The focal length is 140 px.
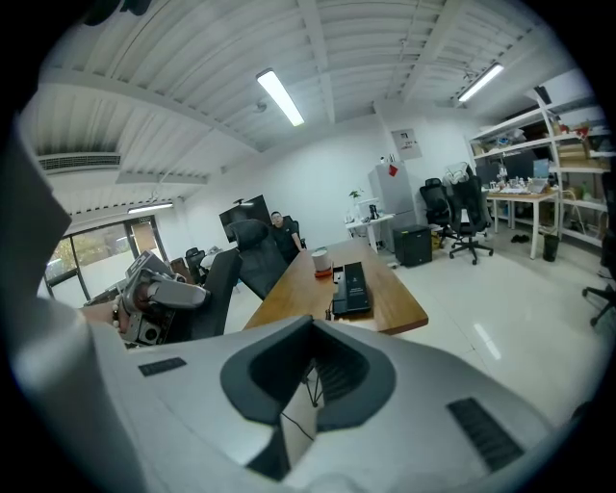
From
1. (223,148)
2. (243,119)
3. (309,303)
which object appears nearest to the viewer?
(309,303)

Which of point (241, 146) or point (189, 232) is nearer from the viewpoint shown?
point (241, 146)

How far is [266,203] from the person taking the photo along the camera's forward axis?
9.640 feet

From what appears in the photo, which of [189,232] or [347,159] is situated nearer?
[347,159]

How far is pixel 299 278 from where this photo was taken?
760mm

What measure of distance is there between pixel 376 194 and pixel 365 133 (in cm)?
120.6

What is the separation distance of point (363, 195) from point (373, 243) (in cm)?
114.0

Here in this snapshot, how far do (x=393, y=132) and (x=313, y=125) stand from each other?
148.9cm

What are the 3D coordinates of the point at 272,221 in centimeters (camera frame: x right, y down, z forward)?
(-59.9, -38.6, 228.8)

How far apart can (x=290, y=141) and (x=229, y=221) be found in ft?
6.979

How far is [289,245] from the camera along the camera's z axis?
7.644 feet

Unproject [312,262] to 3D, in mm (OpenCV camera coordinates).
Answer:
(16, 110, 958)

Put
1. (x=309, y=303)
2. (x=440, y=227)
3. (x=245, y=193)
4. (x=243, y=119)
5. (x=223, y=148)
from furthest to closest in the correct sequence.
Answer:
1. (x=245, y=193)
2. (x=223, y=148)
3. (x=440, y=227)
4. (x=243, y=119)
5. (x=309, y=303)

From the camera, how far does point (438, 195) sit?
1.873 metres

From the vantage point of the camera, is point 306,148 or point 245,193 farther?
point 245,193

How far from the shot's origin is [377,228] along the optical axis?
2.573 m

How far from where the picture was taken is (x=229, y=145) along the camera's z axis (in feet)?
7.448

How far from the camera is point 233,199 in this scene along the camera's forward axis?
3.099 meters

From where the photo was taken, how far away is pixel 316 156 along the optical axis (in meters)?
2.507

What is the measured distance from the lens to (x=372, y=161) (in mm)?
2299

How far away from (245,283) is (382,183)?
220.2cm

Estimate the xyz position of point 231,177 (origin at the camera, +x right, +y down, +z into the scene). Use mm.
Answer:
(-1848, -1607, 2999)

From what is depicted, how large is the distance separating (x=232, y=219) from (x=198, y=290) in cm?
320.8
